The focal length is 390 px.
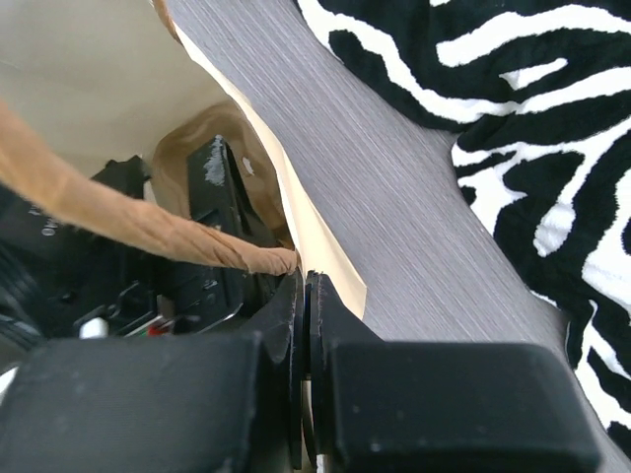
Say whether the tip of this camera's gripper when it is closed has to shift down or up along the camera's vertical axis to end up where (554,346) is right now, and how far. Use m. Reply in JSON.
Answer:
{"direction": "down", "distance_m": 0.101}

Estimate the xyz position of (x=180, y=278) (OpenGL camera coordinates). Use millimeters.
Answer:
(-49, -15, -139)

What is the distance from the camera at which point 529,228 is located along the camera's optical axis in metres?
0.399

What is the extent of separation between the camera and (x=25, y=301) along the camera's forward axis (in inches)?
4.89

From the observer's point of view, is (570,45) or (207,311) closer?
(207,311)

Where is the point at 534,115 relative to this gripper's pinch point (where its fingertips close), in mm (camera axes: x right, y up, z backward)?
(185, 119, -170)

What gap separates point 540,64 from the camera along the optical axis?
305 mm

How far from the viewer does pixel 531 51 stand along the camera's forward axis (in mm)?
307

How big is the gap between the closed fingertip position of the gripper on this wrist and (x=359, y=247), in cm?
26.0

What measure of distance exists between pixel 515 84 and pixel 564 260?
180 millimetres

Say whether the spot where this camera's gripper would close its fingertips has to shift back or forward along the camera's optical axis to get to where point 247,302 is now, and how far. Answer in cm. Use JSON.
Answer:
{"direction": "back", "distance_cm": 2.2}

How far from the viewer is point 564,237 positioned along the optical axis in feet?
1.187

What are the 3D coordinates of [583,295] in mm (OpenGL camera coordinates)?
(274, -61, -393)

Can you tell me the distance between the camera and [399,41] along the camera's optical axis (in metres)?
0.387

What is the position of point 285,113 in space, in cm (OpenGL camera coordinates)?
(-3.4, 13.3, -41.8)

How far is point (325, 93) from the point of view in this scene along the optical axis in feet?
1.398

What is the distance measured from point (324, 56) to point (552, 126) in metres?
0.246

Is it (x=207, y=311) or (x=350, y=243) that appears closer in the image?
(x=207, y=311)

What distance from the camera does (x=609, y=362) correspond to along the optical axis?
0.399 metres

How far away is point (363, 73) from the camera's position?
42.0cm

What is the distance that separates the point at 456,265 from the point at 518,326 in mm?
93

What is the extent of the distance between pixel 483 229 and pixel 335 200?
16.7 cm

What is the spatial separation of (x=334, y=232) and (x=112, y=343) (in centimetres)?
37.2

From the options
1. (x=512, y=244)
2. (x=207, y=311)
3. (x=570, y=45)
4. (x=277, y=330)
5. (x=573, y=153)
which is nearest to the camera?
(x=277, y=330)

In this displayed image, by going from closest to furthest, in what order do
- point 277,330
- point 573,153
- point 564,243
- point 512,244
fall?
1. point 277,330
2. point 573,153
3. point 564,243
4. point 512,244

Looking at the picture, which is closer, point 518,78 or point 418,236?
point 518,78

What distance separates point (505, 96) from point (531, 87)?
0.047 m
